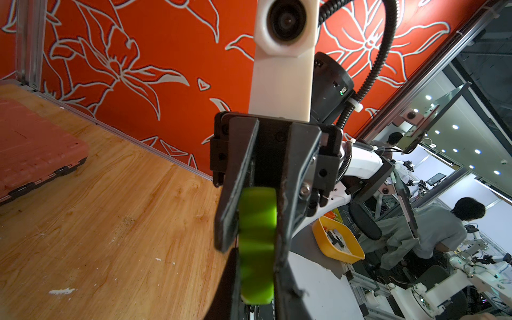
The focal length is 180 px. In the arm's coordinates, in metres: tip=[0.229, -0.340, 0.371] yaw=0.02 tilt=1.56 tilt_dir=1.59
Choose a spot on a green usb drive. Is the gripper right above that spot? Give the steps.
Green usb drive: pixel (257, 238)
Where the gripper would land: (259, 256)
Gap right in the picture ≈ -0.009 m
Gap up in the picture ≈ -0.004 m
Picture right, in the arm's axes = (cos(yaw), sin(yaw)) = (cos(0.02), sin(0.02)) = (1.000, 0.020)
Picture up, in the arm's axes = (-sin(yaw), cos(yaw)) = (-0.020, 1.000)
Move = gap right × picture right + gap up × picture up = -0.009 × (1.000, 0.020) + (-0.004) × (-0.020, 1.000) = (-0.009, -0.004) m
New position = tip + move = (0.229, -0.340) + (-0.009, -0.004) = (0.220, -0.344) m
Distance to move = √((-0.009)² + (-0.004)²) = 0.010 m
Lined up (within 0.02 m)? 0.010 < 0.02, so yes
